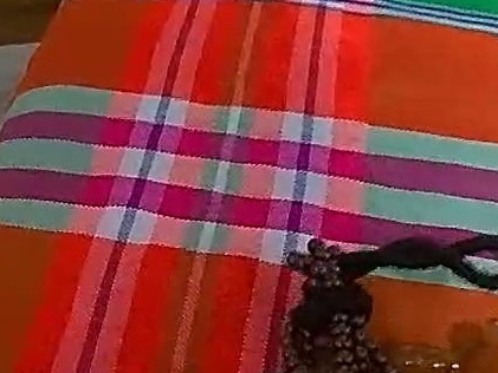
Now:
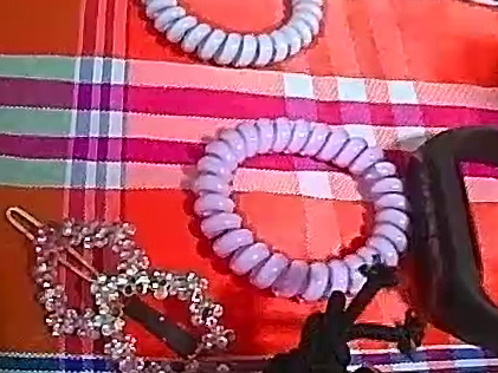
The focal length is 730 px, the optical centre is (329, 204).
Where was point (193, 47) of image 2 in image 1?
out of view
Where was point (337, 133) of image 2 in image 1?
out of view
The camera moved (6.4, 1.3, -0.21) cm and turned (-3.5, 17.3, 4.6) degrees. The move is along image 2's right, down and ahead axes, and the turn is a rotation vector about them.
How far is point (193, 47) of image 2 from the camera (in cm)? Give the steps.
Same point in image 1: out of view, so can't triangulate
Depth by eye ≈ 19.5 cm
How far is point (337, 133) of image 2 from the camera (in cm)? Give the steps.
Same point in image 1: out of view, so can't triangulate
Depth by eye ≈ 19.1 cm
